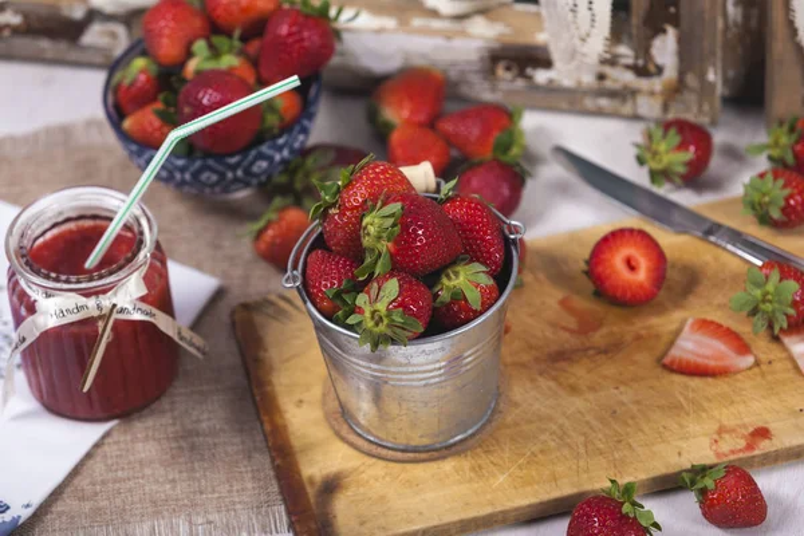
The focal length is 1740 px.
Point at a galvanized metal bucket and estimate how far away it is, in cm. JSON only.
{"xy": [417, 370], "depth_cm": 79.3}
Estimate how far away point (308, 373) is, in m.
0.880
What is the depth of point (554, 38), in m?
1.001
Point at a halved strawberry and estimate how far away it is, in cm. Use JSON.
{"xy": [708, 350], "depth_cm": 86.3}
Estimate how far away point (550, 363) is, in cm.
87.4
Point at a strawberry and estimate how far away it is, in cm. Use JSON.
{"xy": [355, 203], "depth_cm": 78.1}
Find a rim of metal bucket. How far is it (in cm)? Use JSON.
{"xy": [314, 231], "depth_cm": 83.7}
